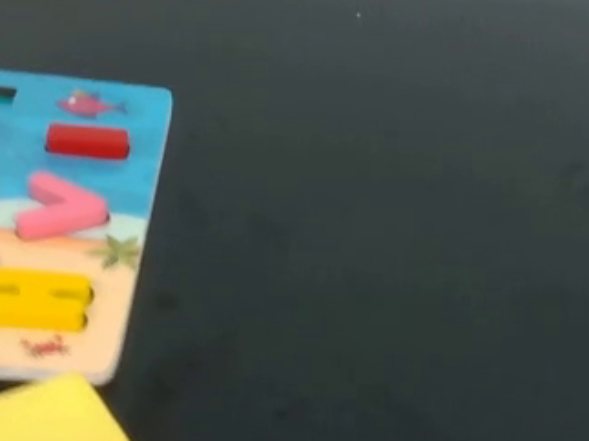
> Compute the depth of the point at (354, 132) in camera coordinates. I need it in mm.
470 millimetres
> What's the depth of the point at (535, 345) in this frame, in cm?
38.1 centimetres
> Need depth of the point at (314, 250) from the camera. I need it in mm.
408 millimetres
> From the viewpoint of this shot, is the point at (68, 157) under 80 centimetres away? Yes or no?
Yes
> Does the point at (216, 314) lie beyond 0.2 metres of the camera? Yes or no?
Yes
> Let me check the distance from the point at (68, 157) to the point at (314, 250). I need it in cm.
10.3 centimetres
